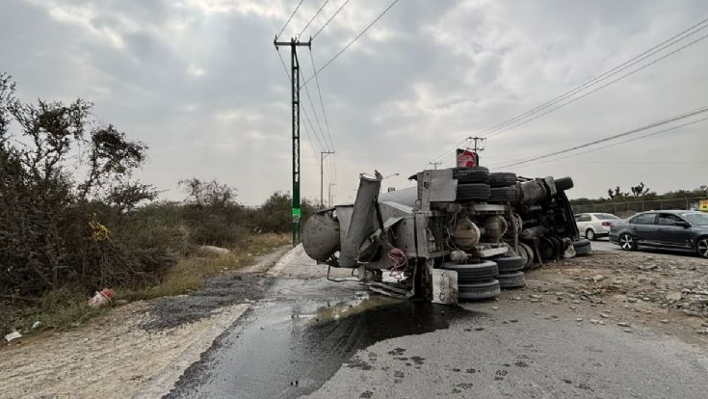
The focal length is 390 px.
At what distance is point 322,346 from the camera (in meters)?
4.33

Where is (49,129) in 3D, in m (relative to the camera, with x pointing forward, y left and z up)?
(7.07, 5.35, 1.23)

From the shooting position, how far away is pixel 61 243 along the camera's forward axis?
23.0ft

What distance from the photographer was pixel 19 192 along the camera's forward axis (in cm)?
669

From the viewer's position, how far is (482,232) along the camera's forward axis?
6.84 m

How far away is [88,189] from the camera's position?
767 centimetres

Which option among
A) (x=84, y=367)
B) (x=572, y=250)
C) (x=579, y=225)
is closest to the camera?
(x=84, y=367)

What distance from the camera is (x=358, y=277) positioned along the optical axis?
7617 millimetres

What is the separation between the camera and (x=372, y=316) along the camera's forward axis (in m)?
5.55

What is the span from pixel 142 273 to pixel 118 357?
4408 millimetres

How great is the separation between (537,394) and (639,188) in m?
49.1

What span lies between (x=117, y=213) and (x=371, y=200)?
5.35 m

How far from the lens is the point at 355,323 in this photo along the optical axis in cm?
524

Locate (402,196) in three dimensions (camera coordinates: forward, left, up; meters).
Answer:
(7.01, -0.89, 0.05)

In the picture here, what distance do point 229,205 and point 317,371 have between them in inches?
847

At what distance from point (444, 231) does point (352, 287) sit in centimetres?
247

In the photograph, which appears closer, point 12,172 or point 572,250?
point 12,172

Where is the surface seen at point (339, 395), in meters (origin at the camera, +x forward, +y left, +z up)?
(3.05, 0.10, -1.53)

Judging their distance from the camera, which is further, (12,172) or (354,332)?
(12,172)

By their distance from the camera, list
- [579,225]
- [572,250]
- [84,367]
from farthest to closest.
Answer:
[579,225] > [572,250] > [84,367]

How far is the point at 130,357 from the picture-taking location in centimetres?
408

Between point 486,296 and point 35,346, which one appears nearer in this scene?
point 35,346

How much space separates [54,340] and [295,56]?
19313 millimetres
